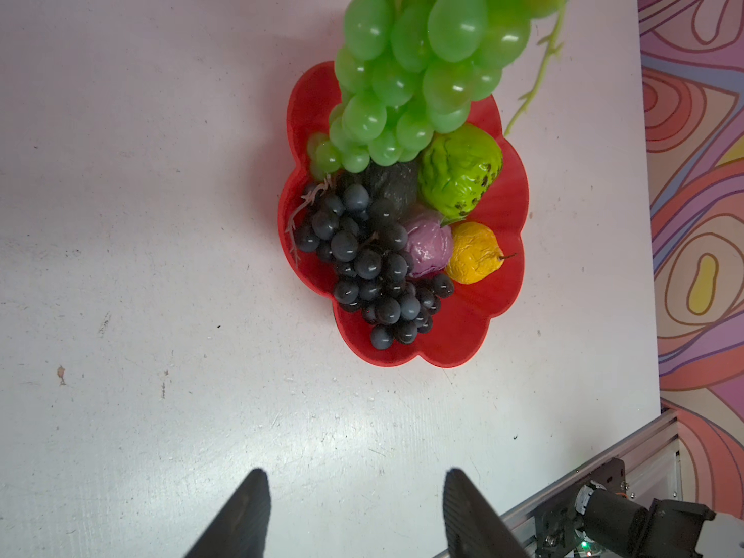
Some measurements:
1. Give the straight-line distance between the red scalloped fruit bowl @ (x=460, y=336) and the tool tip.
9.3 inches from the fingertips.
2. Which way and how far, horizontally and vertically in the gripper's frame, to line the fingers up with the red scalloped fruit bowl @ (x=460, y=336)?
Move 3.9 inches right and 3.2 inches down.
